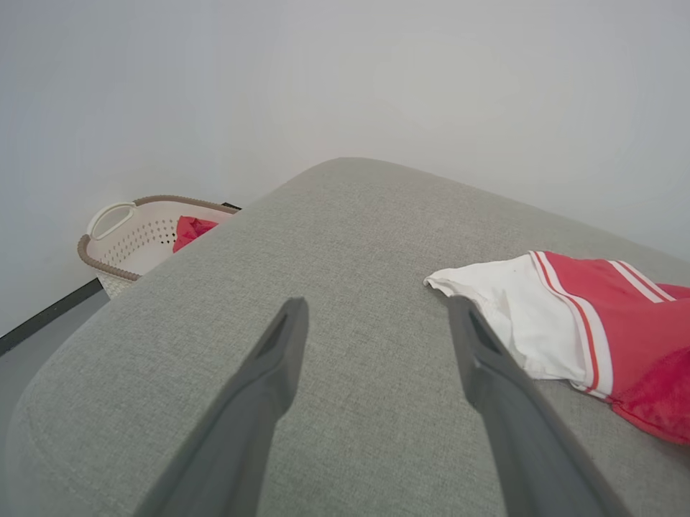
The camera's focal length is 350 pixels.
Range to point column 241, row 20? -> Measured from the camera, point column 241, row 20 is 0.735 m away.
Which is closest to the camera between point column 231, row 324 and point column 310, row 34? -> Comparing point column 231, row 324 and point column 310, row 34, the smaller distance from the camera belongs to point column 231, row 324.
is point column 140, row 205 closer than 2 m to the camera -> yes
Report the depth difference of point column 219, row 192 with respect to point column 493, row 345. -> From the viewpoint, point column 219, row 192 is farther than point column 493, row 345 by approximately 0.942 m.
